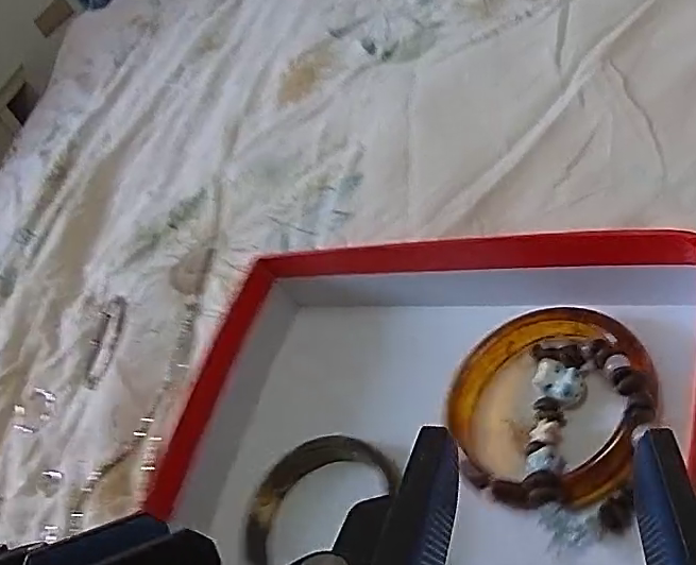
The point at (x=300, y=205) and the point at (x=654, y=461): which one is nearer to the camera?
the point at (x=654, y=461)
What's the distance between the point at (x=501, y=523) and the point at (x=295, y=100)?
Roughly 391 millimetres in a straight line.
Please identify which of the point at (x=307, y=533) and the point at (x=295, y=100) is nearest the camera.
The point at (x=307, y=533) is nearer the lens.
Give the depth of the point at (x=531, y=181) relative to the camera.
The depth is 283 millimetres.
